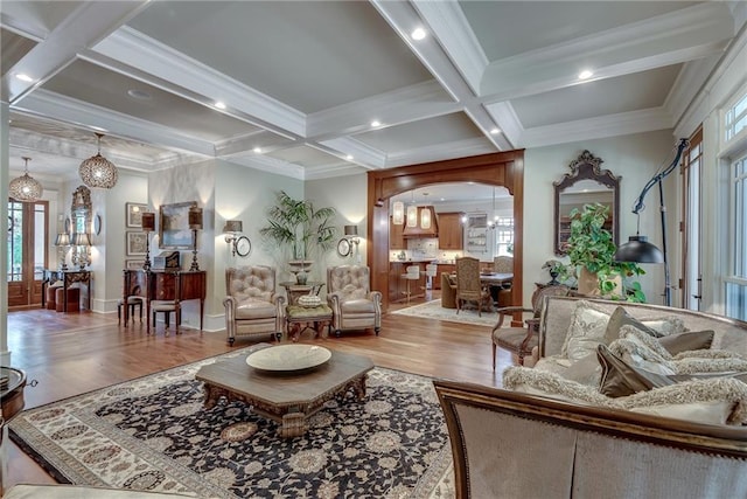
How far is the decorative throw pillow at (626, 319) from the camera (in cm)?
201.8
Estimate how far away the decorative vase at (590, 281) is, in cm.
347.3
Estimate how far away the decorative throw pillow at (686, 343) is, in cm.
166.8
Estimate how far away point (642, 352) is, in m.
1.35
